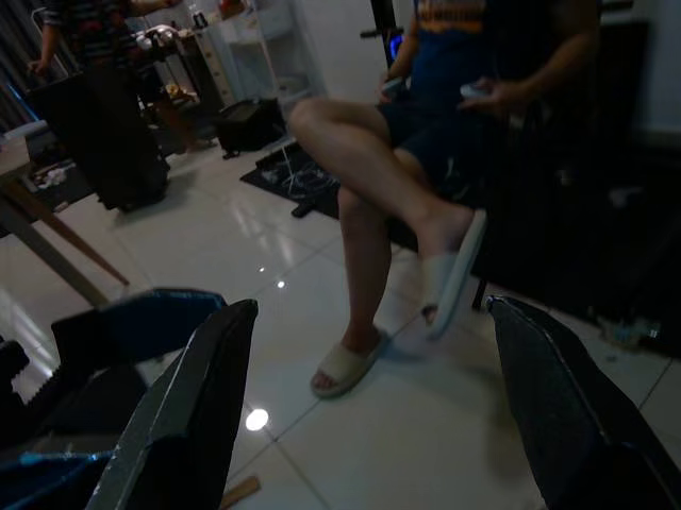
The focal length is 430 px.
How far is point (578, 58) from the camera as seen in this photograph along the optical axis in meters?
0.978

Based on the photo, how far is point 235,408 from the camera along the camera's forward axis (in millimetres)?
95

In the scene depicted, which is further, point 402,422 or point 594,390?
point 402,422

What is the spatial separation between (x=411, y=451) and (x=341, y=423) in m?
0.183

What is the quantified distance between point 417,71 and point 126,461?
1157 millimetres

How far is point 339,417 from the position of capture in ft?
3.429

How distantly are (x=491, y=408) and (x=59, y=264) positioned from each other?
45.99 inches

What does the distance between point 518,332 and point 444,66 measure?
1.055 meters

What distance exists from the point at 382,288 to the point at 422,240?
289 mm

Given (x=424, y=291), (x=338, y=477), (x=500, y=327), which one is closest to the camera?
(x=500, y=327)

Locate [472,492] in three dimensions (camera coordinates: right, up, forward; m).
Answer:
(0.253, -0.466, 0.824)

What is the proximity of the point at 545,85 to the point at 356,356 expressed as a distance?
77.4cm

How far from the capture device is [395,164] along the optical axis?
33.13 inches

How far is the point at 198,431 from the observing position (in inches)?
2.80

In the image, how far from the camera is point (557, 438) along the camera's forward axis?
0.077 meters

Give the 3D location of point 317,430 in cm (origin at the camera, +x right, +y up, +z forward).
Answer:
(-5.2, -43.7, 103.3)

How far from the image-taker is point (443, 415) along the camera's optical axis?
0.968 meters

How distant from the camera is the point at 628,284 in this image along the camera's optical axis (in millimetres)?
969

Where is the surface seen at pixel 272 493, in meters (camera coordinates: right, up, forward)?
(-0.144, -0.535, 0.943)

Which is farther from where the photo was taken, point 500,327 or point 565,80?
point 565,80

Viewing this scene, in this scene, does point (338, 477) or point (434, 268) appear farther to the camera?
point (338, 477)

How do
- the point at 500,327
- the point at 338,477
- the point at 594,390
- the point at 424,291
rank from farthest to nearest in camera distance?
the point at 338,477
the point at 424,291
the point at 500,327
the point at 594,390

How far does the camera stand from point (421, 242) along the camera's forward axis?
76.7 centimetres
